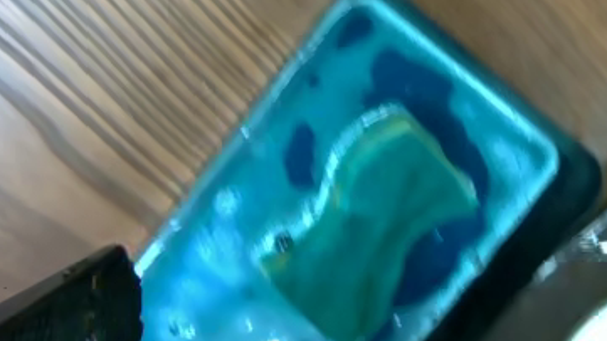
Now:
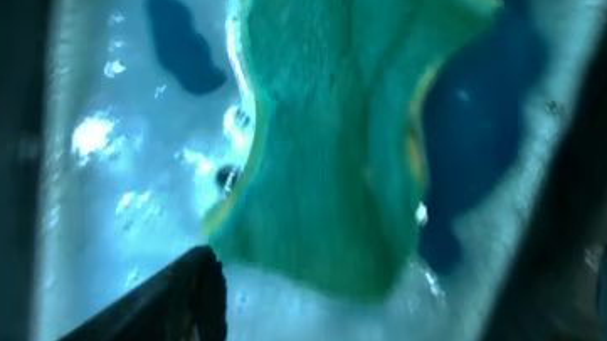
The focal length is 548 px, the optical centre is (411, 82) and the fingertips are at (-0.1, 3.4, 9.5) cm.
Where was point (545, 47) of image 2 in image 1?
[485, 225]
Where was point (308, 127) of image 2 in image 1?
[364, 233]
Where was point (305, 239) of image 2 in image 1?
[328, 295]
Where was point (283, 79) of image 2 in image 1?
[363, 202]
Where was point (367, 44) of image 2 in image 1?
[411, 201]
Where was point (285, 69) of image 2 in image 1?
[368, 199]
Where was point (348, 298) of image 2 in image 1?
out of view
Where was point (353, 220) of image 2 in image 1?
[360, 294]
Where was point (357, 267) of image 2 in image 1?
[347, 324]
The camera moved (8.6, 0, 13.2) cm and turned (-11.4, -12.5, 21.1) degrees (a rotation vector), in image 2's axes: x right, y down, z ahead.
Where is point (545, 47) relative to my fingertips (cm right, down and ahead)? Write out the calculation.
Same point in image 1: (485, 225)
Lens distortion: small
Corrected for the turn = (485, 225) rotated by (11.4, 12.5, -21.1) degrees = (636, 61)
Shift in x = 636 − 545 = 91 px
Pixels from centre = 636 − 411 = 225 px
Depth = (focal length × move right − pixels from centre × move ahead) ÷ shift = (548 × 8.6 − 225 × 13.2) ÷ 91 = (4712.8 − 2970) ÷ 91 = 1742.8 ÷ 91 = 19.2 cm
Right of the camera = (x − centre x) × depth ÷ focal length = (545 − 411) × 19.2 ÷ 548 = 4.7 cm
Down from the camera = (y − centre y) × depth ÷ focal length = (47 − 82) × 19.2 ÷ 548 = -1.2 cm
Offset = (right, down, depth) − fingertips = (4.7, -1.2, 19.2) − (-0.1, 3.4, 9.5) = (4.8, -4.6, 9.7) cm
Between the fingers? no
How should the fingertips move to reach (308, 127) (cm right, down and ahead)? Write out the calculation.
Same point in image 1: (364, 233)
Lens distortion: small
Corrected for the turn = (364, 233) rotated by (11.4, 12.5, -21.1) degrees = (518, 109)
Shift in x = 518 − 308 = 210 px
Pixels from centre = 518 − 411 = 107 px
Depth = (focal length × move right − pixels from centre × move ahead) ÷ shift = (548 × 8.6 − 107 × 13.2) ÷ 210 = (4712.8 − 1412.4) ÷ 210 = 3300.4 ÷ 210 = 15.7 cm
Right of the camera = (x − centre x) × depth ÷ focal length = (308 − 411) × 15.7 ÷ 548 = -3.0 cm
Down from the camera = (y − centre y) × depth ÷ focal length = (127 − 82) × 15.7 ÷ 548 = 1.3 cm
Offset = (right, down, depth) − fingertips = (-3.0, 1.3, 15.7) − (-0.1, 3.4, 9.5) = (-2.9, -2.1, 6.2) cm
Between the fingers? no
